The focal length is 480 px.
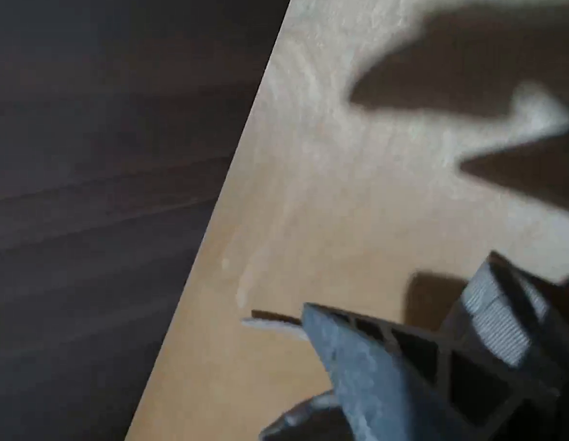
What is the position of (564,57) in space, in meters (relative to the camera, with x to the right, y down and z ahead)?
(0.095, -0.052, 0.162)

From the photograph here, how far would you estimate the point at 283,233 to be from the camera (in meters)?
0.267

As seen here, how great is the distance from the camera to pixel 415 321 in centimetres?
22.8

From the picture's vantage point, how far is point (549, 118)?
0.560 feet

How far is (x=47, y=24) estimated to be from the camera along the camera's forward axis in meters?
0.640

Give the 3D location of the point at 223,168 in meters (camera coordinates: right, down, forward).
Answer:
(-0.148, -0.133, 1.239)

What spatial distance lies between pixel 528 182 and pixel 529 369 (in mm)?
65

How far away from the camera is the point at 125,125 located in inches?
35.39

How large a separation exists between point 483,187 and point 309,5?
0.109 meters

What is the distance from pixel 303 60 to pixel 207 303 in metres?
0.180

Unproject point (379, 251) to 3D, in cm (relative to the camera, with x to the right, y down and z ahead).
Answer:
(4.3, 1.4, 23.1)

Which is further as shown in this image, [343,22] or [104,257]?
[104,257]

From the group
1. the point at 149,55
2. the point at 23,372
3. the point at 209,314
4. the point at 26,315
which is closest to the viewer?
the point at 209,314

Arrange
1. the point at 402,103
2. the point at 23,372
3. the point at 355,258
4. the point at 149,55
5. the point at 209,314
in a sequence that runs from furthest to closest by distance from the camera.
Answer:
the point at 23,372 > the point at 149,55 > the point at 209,314 > the point at 355,258 > the point at 402,103

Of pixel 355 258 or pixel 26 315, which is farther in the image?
pixel 26 315

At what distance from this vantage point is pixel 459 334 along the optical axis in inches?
7.82

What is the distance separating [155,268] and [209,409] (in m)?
1.013

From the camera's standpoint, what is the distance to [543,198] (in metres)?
0.180

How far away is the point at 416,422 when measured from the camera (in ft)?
0.267

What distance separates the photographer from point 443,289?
0.214m

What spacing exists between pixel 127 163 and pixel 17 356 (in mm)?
638

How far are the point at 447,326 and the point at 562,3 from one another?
12.5cm

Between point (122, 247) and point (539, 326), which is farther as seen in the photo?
point (122, 247)
